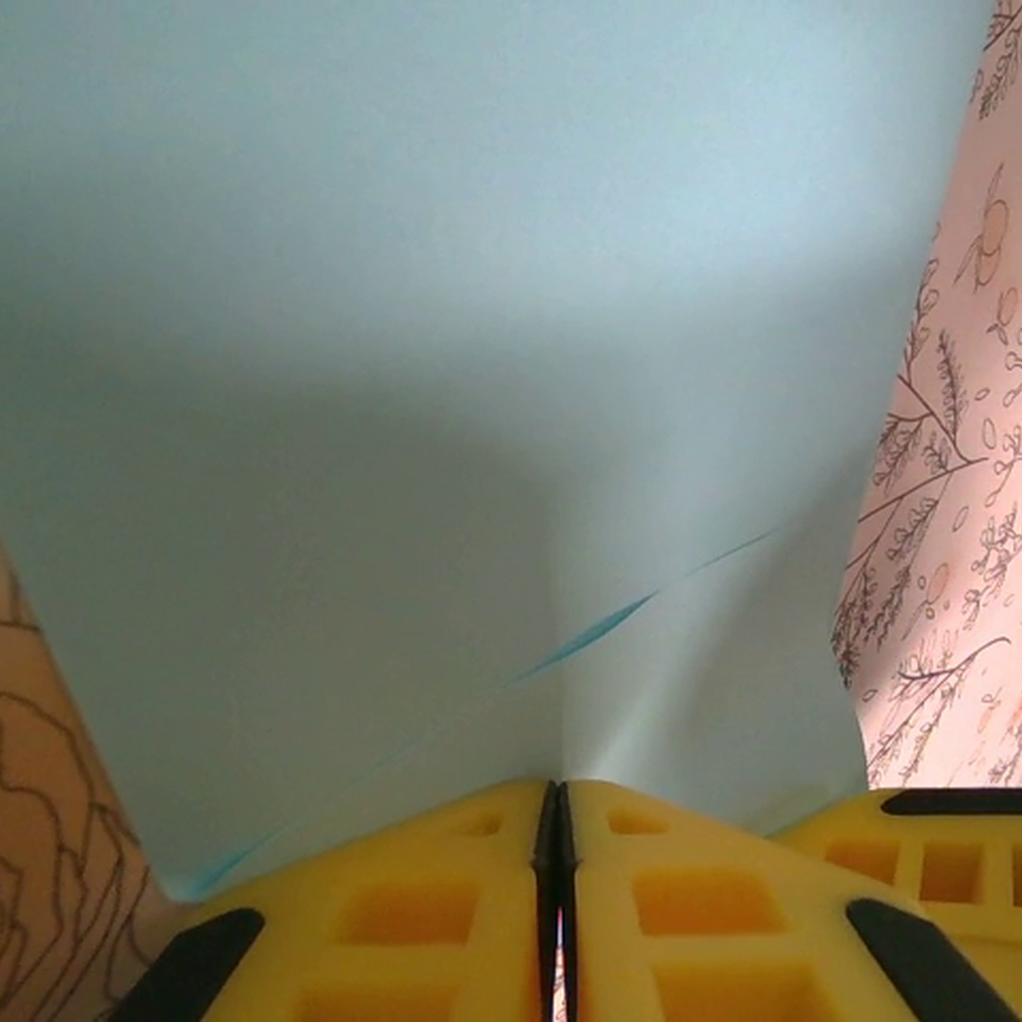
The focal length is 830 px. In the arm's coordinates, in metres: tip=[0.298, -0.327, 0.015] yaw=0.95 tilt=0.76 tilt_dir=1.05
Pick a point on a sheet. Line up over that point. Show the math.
Sheet: pixel (380, 386)
Where the gripper would land: (543, 810)
Gap right in the image ≈ -0.018 m
Gap up in the image ≈ 0.052 m
Image right, in the arm's axes = (cos(yaw), sin(yaw)) = (cos(0.95), sin(0.95)) = (0.582, 0.813)
Image up, in the arm's axes = (-sin(yaw), cos(yaw)) = (-0.813, 0.582)
Move = gap right · image right + gap up · image up = -0.018 · (0.582, 0.813) + 0.052 · (-0.813, 0.582) = (-0.053, 0.016) m
New position = tip + move = (0.298, -0.327) + (-0.053, 0.016) = (0.245, -0.311) m
Distance to move = √((-0.053)² + 0.016²) = 0.055 m
Lined up before moving (within 0.02 m)? 0.055 ≥ 0.02, so no
